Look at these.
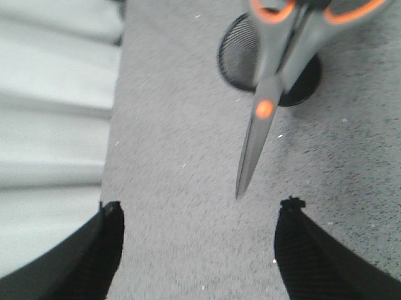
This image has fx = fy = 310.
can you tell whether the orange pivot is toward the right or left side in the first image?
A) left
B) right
B
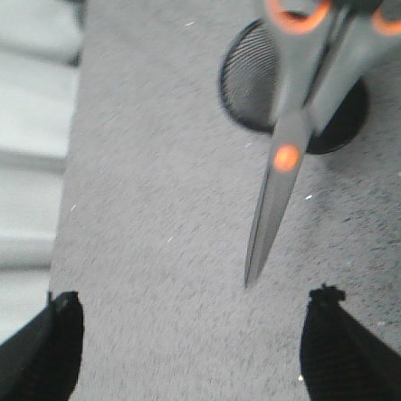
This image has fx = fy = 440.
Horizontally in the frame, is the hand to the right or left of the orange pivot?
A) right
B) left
B
